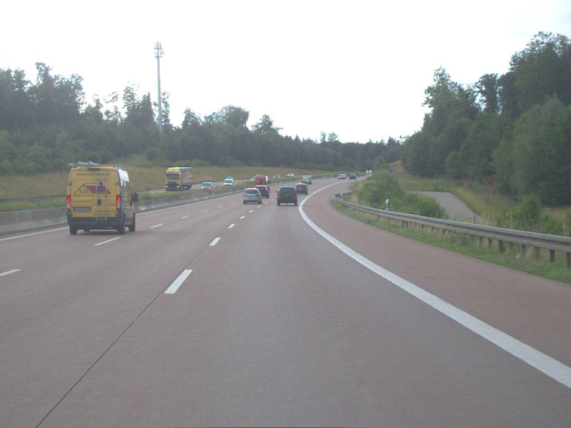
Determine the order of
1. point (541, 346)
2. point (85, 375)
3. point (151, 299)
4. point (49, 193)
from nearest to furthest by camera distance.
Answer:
point (85, 375) → point (541, 346) → point (151, 299) → point (49, 193)

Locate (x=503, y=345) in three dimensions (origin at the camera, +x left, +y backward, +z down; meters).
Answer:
(-2.23, -12.57, 1.34)

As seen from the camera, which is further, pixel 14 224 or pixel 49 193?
pixel 49 193

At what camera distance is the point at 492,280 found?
22.2 metres

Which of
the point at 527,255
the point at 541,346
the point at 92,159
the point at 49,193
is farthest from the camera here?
the point at 49,193

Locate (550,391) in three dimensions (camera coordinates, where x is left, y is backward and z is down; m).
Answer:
(-2.09, -9.69, 1.39)

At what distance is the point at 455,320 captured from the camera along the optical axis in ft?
49.3

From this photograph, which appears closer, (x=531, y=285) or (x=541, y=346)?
(x=541, y=346)

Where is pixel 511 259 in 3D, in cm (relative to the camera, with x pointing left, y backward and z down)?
(-508, -2755, 102)

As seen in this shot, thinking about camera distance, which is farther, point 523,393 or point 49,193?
point 49,193

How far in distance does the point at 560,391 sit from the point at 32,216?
1640 inches

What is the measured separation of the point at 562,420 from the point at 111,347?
5.28 m

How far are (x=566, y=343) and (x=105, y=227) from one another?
32.3 m

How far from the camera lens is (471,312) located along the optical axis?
16156 mm

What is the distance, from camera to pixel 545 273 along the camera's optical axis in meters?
23.9

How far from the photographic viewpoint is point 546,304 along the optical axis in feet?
56.9

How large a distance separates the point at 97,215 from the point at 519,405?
34889 millimetres

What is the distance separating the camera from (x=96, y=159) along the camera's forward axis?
141 feet

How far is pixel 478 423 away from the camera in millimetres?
8335

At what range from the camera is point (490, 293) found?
758 inches

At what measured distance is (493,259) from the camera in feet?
95.2

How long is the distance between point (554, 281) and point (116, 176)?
77.5 ft

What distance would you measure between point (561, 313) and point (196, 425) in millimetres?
8943
